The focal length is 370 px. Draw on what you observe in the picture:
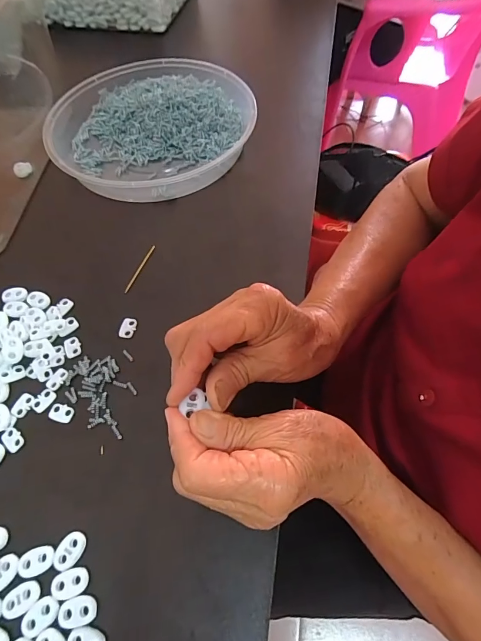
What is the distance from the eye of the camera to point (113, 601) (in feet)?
0.76

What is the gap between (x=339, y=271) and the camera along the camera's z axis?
30.2 centimetres

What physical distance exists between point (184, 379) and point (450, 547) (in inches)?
7.86

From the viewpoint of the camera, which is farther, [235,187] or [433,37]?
[433,37]

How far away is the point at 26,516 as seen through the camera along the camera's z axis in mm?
257

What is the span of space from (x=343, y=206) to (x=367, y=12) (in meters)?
0.54

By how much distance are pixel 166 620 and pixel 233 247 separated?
0.30 meters

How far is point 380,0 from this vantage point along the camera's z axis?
88.0 centimetres

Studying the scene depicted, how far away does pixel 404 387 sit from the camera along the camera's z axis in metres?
0.28

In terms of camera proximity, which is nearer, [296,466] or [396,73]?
[296,466]

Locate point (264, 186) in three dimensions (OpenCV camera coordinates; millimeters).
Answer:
(26, -149, 416)

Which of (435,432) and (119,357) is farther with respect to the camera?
(119,357)

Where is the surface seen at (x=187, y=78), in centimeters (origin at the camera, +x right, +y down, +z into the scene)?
(-6.7, -30.4, 46.9)

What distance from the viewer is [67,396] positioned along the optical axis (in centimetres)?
29.9

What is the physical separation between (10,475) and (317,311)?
0.25m

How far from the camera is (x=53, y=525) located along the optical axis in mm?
252

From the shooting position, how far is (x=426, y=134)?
49.36 inches

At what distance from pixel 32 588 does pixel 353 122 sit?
6.356 feet

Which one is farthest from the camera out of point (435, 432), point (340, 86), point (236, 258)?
point (340, 86)

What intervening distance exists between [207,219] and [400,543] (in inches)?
12.60

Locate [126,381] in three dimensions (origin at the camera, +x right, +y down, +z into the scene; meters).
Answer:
(-0.092, 0.049, 0.303)

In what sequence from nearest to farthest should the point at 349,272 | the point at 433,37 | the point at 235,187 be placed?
1. the point at 349,272
2. the point at 235,187
3. the point at 433,37

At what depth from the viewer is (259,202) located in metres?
0.40
